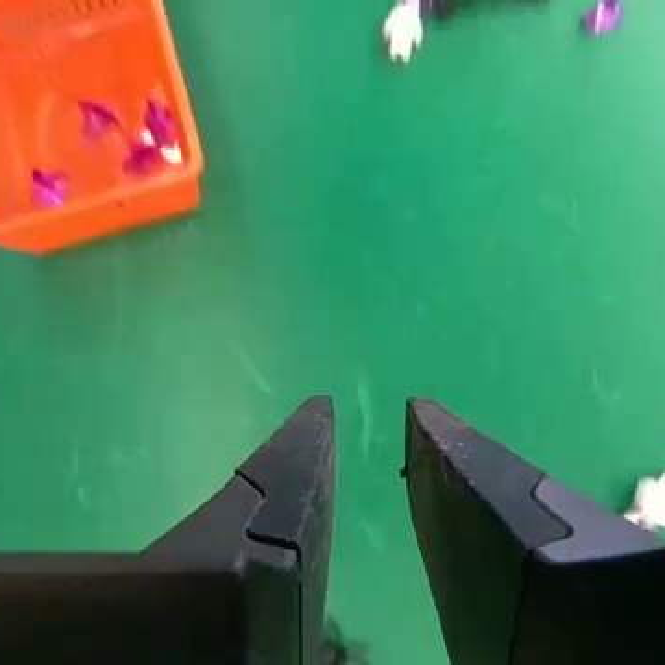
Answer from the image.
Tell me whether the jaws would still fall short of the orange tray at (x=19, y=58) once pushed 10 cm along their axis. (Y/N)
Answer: Y
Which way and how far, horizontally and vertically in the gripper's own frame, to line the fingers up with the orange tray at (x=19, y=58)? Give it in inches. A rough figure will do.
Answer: Shift 7 in left and 3 in up.
